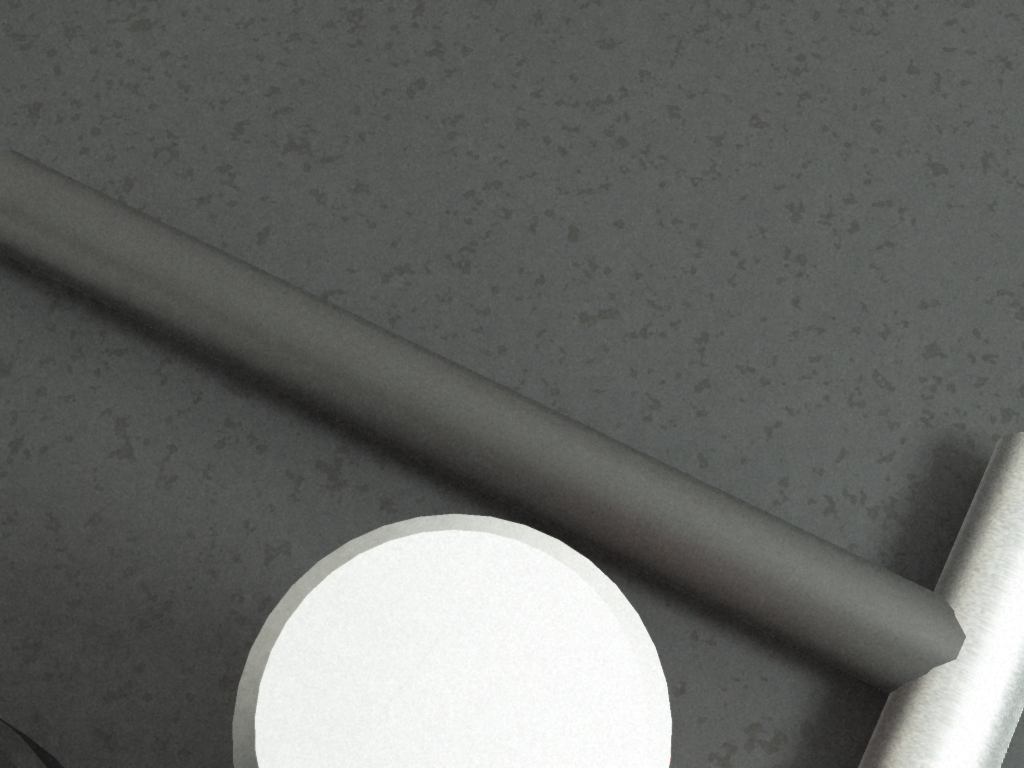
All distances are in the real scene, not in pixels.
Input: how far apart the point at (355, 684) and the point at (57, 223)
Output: 187 mm
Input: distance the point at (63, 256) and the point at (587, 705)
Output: 204 mm
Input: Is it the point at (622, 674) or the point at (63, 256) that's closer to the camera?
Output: The point at (622, 674)
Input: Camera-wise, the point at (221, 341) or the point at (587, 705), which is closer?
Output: The point at (587, 705)
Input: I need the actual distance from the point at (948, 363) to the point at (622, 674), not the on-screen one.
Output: 186 mm
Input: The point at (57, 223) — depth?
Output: 372 mm
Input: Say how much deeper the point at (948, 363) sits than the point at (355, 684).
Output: 154 mm
